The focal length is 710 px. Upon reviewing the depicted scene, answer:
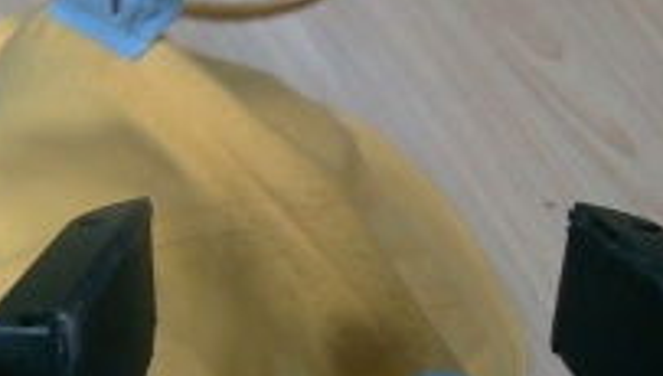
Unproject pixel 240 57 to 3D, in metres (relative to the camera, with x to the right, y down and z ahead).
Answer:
(-0.036, -0.050, 0.276)

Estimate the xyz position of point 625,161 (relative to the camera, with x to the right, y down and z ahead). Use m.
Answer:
(0.120, -0.010, 0.299)

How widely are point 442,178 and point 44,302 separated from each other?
0.22 meters

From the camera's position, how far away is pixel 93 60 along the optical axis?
0.423 feet

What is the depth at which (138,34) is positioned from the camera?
12.7 cm

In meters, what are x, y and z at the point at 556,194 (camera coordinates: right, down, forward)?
(0.089, 0.003, 0.287)

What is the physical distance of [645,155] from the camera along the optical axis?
0.991ft

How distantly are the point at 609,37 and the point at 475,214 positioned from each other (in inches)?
4.22

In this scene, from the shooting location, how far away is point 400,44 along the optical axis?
0.29m

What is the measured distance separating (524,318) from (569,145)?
7.6 centimetres

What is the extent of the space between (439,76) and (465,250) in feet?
0.24

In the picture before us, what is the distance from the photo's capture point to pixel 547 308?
0.886 ft

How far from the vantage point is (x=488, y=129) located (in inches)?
11.42

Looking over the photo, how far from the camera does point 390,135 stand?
0.28 metres

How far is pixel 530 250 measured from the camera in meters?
0.28

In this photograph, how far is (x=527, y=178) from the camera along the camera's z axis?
0.941 ft
